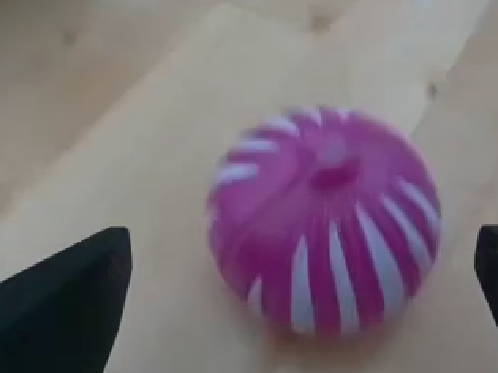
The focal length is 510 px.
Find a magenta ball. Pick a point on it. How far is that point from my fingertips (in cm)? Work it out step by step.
Where the fingertips would meet: at (309, 253), depth ≈ 11.0 cm
Magenta ball: at (324, 218), depth ≈ 10.4 cm
Ahead = object depth − fingertip depth = 10.4 − 11.0 = -0.6 cm
Right of the fingertips ≈ 0.3 cm
Down from the fingertips ≈ -0.8 cm
Straight-line distance = √(ahead² + right² + down²) = √((-0.6)² + 0.3² + (-0.8)²) = 1.0 cm
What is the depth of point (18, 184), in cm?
16.0
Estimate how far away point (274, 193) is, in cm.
10.8
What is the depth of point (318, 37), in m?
0.192
